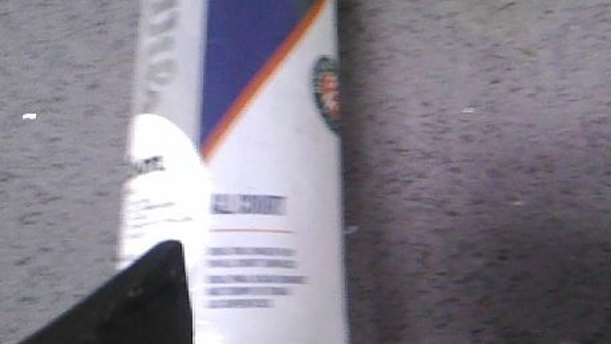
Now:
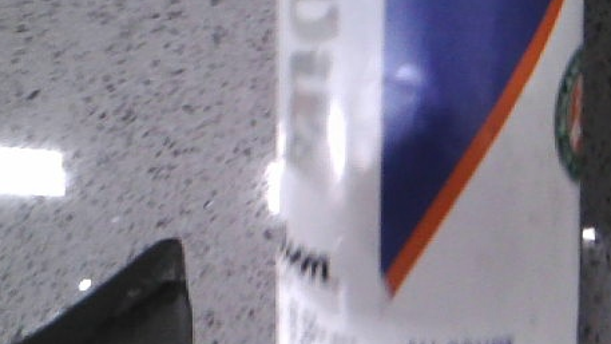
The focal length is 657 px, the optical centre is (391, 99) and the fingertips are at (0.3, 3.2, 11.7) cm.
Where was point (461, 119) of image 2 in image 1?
[248, 65]
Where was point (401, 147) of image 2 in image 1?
[213, 79]
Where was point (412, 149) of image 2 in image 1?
[219, 79]
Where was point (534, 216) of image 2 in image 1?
[298, 129]
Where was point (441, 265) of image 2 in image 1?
[237, 147]
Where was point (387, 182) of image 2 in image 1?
[204, 98]
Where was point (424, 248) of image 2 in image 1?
[226, 136]
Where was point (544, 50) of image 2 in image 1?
[301, 40]
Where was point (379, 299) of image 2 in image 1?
[196, 166]
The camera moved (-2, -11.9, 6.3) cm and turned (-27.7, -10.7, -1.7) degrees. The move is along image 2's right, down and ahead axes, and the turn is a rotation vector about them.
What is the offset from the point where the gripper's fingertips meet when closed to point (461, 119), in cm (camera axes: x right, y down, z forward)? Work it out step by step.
Same point in image 1: (248, 65)
Lens distortion: small
Corrected for the turn = (248, 65) rotated by (27.7, 10.7, 1.7) degrees = (369, -289)
Shift in y = -289 - 119 = -408 px
Pixels from centre = -289 - 99 = -388 px
Depth = (focal length * move down - pixels from centre * move ahead) / shift = (657 * (-11.9) - (-388) * 6.3) / (-408) = (-7818.3 - (-2444.4)) / (-408) = -5373.9 / (-408) = 13.2 cm
Right of the camera = (x - centre x) * depth / focal length = (461 - 391) * 13.2 / 657 = 1.4 cm
Down from the camera = (y - centre y) * depth / focal length = (119 - 99) * 13.2 / 657 = 0.4 cm
Offset = (right, down, depth) - fingertips = (1.4, 0.4, 13.2) - (0.3, 3.2, 11.7) = (1.1, -2.8, 1.5) cm
Would the fingertips close on that exact spot? no
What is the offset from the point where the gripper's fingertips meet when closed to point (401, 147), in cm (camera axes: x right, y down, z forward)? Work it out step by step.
Same point in image 1: (213, 79)
Lens distortion: small
Corrected for the turn = (213, 79) rotated by (27.7, 10.7, 1.7) degrees = (332, -270)
Shift in y = -270 - 147 = -417 px
Pixels from centre = -270 - 99 = -369 px
Depth = (focal length * move down - pixels from centre * move ahead) / shift = (657 * (-11.9) - (-369) * 6.3) / (-417) = (-7818.3 - (-2324.7)) / (-417) = -5493.6 / (-417) = 13.2 cm
Right of the camera = (x - centre x) * depth / focal length = (401 - 391) * 13.2 / 657 = 0.2 cm
Down from the camera = (y - centre y) * depth / focal length = (147 - 99) * 13.2 / 657 = 1.0 cm
Offset = (right, down, depth) - fingertips = (0.2, 1.0, 13.2) - (0.3, 3.2, 11.7) = (-0.1, -2.2, 1.5) cm
Would the fingertips close on that exact spot? no
